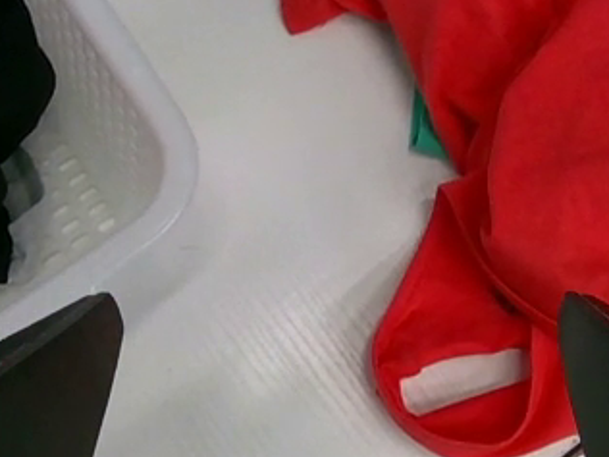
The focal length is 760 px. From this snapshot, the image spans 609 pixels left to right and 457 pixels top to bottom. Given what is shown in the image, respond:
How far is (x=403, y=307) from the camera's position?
36.2cm

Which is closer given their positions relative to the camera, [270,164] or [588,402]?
[588,402]

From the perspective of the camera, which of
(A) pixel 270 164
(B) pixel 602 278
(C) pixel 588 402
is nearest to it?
(C) pixel 588 402

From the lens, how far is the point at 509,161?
0.34 meters

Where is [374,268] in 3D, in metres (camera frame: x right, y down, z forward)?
(0.036, 0.020, 0.383)

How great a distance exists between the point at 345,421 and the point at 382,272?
0.247ft

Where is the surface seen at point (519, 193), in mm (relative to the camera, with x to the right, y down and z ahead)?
(96, -16, 334)

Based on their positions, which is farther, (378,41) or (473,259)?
(378,41)

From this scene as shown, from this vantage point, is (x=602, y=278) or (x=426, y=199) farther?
(x=426, y=199)

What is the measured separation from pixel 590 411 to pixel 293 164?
10.95 inches

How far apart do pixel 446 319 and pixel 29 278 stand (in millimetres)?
203

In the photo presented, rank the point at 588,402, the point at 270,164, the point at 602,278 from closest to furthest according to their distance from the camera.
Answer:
the point at 588,402, the point at 602,278, the point at 270,164

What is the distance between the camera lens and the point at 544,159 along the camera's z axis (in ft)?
1.11

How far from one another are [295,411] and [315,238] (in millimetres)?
86

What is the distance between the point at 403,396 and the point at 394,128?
0.14 metres

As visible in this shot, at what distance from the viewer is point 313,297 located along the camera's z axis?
0.38m

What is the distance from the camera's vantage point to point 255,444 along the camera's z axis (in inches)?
14.33

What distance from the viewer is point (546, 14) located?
368 millimetres

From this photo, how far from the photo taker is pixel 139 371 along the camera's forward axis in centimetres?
37.2

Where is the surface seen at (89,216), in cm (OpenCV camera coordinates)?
(-10.7, -0.6, 38.5)

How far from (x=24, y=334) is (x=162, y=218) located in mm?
163

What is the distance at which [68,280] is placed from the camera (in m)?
0.28

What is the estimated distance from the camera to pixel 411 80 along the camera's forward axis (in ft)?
1.33
